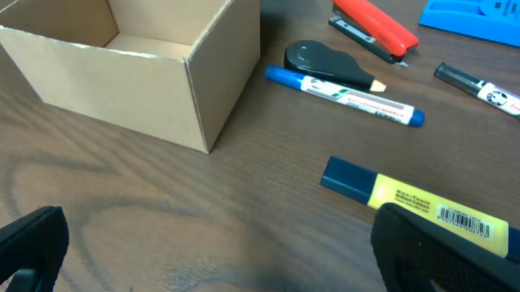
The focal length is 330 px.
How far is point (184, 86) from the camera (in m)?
0.216
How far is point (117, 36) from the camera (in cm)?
41.1
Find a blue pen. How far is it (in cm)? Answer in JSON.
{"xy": [398, 111], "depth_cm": 26.3}
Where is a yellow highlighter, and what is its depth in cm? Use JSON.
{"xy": [357, 183], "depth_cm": 22.1}
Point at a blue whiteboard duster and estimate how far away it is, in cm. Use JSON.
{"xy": [496, 17], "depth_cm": 30.9}
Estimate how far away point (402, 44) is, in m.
0.296
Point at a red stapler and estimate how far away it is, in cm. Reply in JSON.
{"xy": [362, 21], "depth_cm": 32.5}
